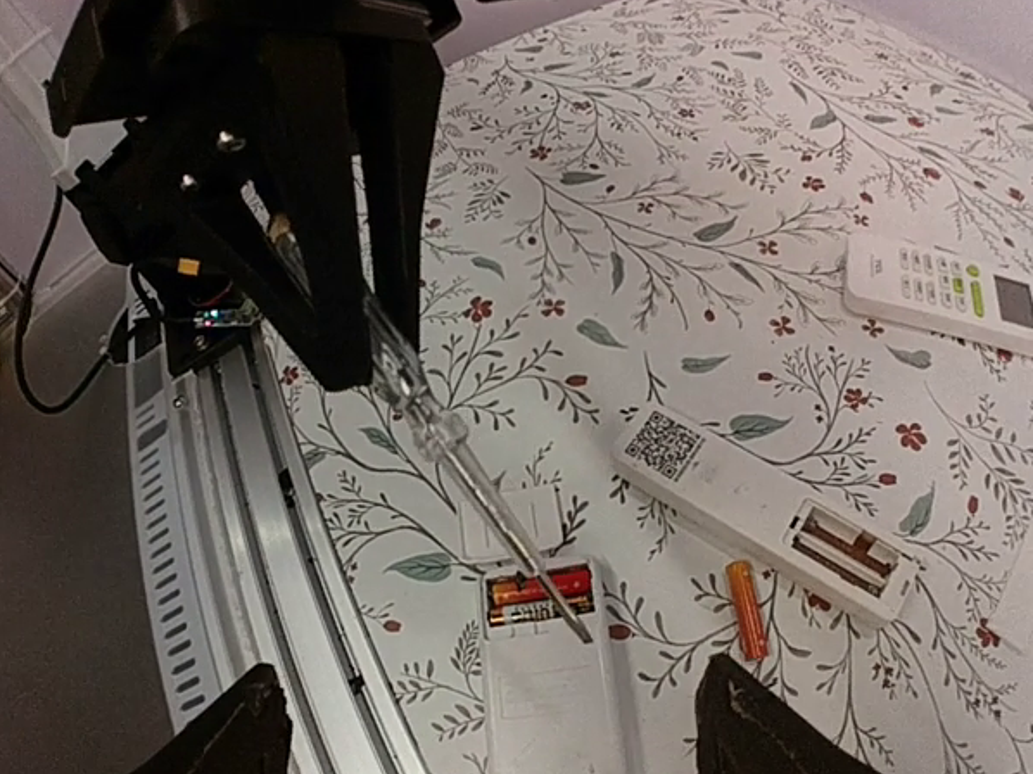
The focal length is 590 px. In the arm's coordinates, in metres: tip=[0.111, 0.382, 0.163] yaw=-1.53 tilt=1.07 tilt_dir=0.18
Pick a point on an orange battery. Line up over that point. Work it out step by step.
Orange battery: at (740, 572)
Going straight down, the gripper lands at: (581, 724)
Offset right in the picture ≈ 0.071 m
Offset up in the picture ≈ 0.055 m
Picture right, in the arm's axes = (cos(yaw), sin(yaw)) = (cos(-1.53), sin(-1.53)) = (0.041, -0.999)
Picture up, in the arm's axes = (-sin(yaw), cos(yaw)) = (0.999, 0.041)
Move = offset right × picture right + offset up × picture up = 0.071 × (0.041, -0.999) + 0.055 × (0.999, 0.041) = (0.058, -0.069) m
New position = tip + move = (0.111, 0.382) + (0.058, -0.069) = (0.169, 0.313) m
Length of the move = √(0.058² + (-0.069)²) = 0.090 m
Lined up to begin with (within 0.02 m)? 0.090 ≥ 0.02, so no
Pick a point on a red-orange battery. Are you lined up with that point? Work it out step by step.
Red-orange battery: at (508, 593)
Going straight down, the gripper lands at: (581, 724)
Offset right in the picture ≈ -0.029 m
Offset up in the picture ≈ 0.059 m
Picture right, in the arm's axes = (cos(yaw), sin(yaw)) = (cos(-1.53), sin(-1.53)) = (0.041, -0.999)
Picture up, in the arm's axes = (-sin(yaw), cos(yaw)) = (0.999, 0.041)
Move = offset right × picture right + offset up × picture up = -0.029 × (0.041, -0.999) + 0.059 × (0.999, 0.041) = (0.058, 0.031) m
New position = tip + move = (0.111, 0.382) + (0.058, 0.031) = (0.169, 0.413) m
Length of the move = √(0.058² + 0.031²) = 0.066 m
Lined up (within 0.02 m)? 0.066 ≥ 0.02, so no
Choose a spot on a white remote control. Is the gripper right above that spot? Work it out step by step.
White remote control: at (900, 282)
Going straight down, the gripper lands at: (581, 724)
Offset right in the picture ≈ 0.206 m
Offset up in the picture ≈ 0.191 m
Picture right, in the arm's axes = (cos(yaw), sin(yaw)) = (cos(-1.53), sin(-1.53)) = (0.041, -0.999)
Picture up, in the arm's axes = (-sin(yaw), cos(yaw)) = (0.999, 0.041)
Move = offset right × picture right + offset up × picture up = 0.206 × (0.041, -0.999) + 0.191 × (0.999, 0.041) = (0.199, -0.198) m
New position = tip + move = (0.111, 0.382) + (0.199, -0.198) = (0.310, 0.184) m
Length of the move = √(0.199² + (-0.198)²) = 0.281 m
Lined up (within 0.02 m)? 0.281 ≥ 0.02, so no
